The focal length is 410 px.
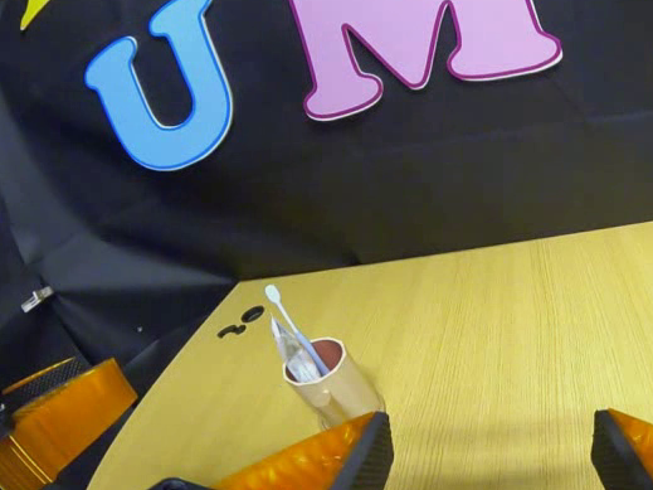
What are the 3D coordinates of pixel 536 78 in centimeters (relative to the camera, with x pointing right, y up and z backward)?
(25.0, 24.9, -42.9)

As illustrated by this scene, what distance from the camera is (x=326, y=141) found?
583mm

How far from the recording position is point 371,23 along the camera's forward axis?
1.468 feet

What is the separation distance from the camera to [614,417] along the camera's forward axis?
0.10 metres

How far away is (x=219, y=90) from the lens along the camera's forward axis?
0.56 meters

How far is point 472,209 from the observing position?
0.59 metres

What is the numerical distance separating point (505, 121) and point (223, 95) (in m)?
0.41

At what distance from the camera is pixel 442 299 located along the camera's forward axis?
58.3 centimetres

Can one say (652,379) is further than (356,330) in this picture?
No

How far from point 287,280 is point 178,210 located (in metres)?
0.28

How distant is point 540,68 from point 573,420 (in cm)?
47.4

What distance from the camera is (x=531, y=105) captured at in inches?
17.89

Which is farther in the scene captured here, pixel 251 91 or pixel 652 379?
pixel 251 91

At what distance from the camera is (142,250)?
86.5cm

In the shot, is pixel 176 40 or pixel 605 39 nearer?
pixel 605 39

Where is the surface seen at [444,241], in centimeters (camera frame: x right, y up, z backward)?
(19.6, 0.7, -65.6)

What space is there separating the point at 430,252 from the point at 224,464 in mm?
509

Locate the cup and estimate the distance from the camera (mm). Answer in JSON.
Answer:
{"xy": [334, 388], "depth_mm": 389}
